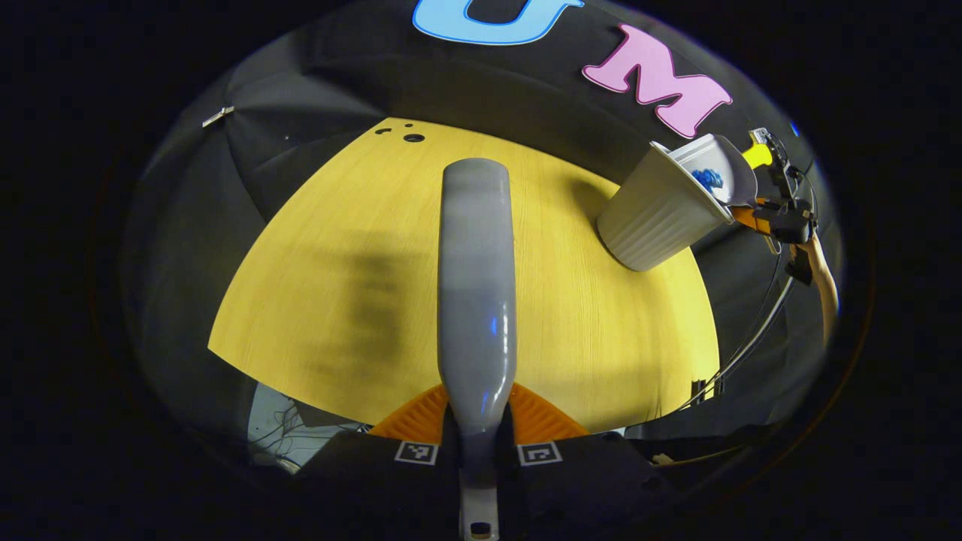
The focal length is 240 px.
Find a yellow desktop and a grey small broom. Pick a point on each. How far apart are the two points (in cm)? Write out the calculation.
Yellow desktop: pixel (338, 301), depth ≈ 26.7 cm
Grey small broom: pixel (476, 285), depth ≈ 10.7 cm
Gap across the image ≈ 18.2 cm
Depth gap = 26.7 - 10.7 = 16.0 cm
Total distance = √(gap across the image² + depth gap²) = √(18.2² + 16.0²) = 24.2 cm
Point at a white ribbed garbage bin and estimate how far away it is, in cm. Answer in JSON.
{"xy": [654, 214], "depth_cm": 32.3}
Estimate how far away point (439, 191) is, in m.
0.398
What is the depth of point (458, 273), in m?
0.108
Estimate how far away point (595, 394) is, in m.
0.282
